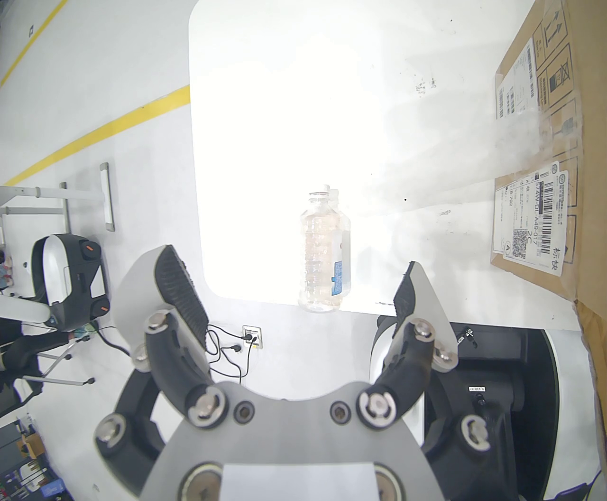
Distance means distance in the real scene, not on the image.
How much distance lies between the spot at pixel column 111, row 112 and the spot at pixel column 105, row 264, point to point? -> 1012 mm
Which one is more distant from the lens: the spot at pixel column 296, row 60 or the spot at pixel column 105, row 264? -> The spot at pixel column 105, row 264
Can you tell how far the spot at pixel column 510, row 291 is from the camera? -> 273 mm
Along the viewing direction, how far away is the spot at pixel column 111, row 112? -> 1381 mm
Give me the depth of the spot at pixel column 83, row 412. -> 2062 mm
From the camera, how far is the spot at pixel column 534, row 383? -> 539 mm
